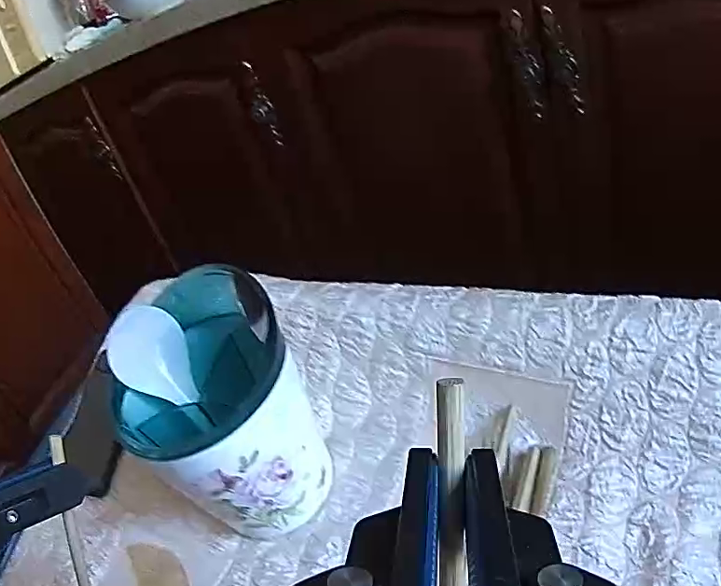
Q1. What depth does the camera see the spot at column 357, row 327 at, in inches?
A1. 17 inches

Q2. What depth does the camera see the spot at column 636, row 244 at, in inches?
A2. 29 inches

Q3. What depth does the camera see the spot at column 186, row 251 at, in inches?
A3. 45 inches

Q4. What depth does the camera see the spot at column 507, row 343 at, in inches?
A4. 14 inches

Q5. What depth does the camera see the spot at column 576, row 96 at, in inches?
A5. 25 inches

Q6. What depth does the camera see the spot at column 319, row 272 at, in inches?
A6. 41 inches

